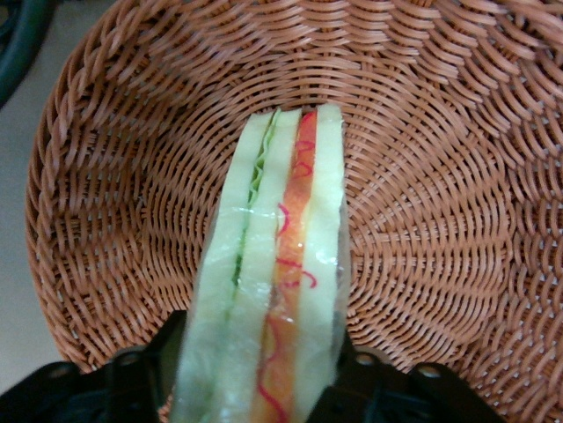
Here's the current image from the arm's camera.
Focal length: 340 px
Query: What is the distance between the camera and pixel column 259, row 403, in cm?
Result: roughly 10.7 centimetres
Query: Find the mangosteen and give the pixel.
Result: I can't see the mangosteen here.
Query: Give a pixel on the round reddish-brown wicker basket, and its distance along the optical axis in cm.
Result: column 106, row 202, 19.4 centimetres
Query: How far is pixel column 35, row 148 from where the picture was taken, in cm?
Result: roughly 16.2 centimetres
